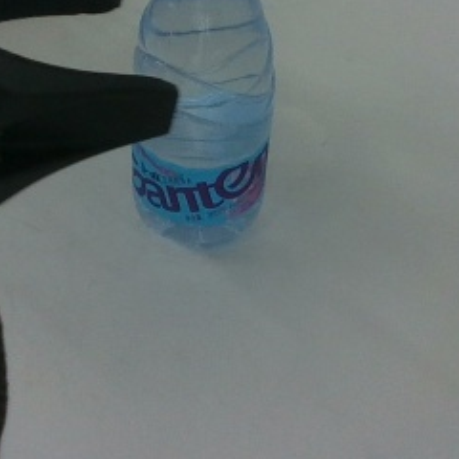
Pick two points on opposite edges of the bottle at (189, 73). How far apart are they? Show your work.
True span ~ 5.6 cm
Edges: (138, 73), (273, 75)
Apparent span = sqrt((273 - 138)**2 + (75 - 73)**2) = 135 px
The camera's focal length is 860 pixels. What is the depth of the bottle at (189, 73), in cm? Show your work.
Distance from the camera = focal length * true span / apparent span = 860 * 5.6 / 135 = 35.7 cm
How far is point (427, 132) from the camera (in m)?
0.479
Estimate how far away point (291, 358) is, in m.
0.370
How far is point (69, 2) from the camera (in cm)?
34.6
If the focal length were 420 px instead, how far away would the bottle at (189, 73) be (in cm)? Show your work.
Distance from the camera = focal length * true span / apparent span = 420 * 5.6 / 135 = 17.4 cm
